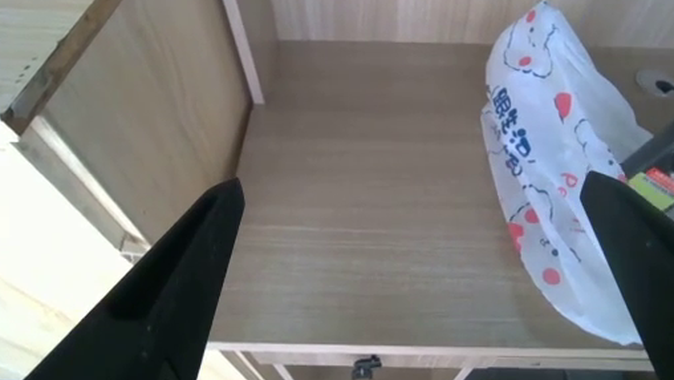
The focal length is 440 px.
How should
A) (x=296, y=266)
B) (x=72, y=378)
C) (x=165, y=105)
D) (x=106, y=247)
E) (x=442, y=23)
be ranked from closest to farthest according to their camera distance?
(x=72, y=378) < (x=106, y=247) < (x=165, y=105) < (x=296, y=266) < (x=442, y=23)

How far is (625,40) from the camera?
655mm

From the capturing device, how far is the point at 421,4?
0.638m

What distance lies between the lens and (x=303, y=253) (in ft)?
1.582

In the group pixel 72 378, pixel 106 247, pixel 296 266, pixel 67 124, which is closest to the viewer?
pixel 72 378

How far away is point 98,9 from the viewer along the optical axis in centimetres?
32.3

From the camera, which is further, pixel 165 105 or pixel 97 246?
pixel 165 105

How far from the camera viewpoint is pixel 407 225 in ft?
1.629

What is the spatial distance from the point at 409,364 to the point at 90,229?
346mm

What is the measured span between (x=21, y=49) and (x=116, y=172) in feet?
0.320

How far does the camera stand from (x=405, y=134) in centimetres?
57.9

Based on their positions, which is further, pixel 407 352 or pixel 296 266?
pixel 296 266

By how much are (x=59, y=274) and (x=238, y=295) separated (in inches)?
6.43

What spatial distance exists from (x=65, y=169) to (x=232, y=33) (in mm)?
305

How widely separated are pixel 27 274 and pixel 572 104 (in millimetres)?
537

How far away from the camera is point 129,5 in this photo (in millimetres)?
353

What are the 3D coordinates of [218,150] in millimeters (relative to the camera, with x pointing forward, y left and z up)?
(535, 140, 45)

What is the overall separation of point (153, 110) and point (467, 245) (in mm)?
337

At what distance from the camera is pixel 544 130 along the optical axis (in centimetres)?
42.3

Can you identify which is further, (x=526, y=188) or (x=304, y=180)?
(x=304, y=180)

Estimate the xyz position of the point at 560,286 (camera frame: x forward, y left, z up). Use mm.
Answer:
(397, -209, -90)

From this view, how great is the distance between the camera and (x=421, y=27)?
0.666 metres

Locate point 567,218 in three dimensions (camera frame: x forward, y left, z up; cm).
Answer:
(40.5, -21.8, -2.7)
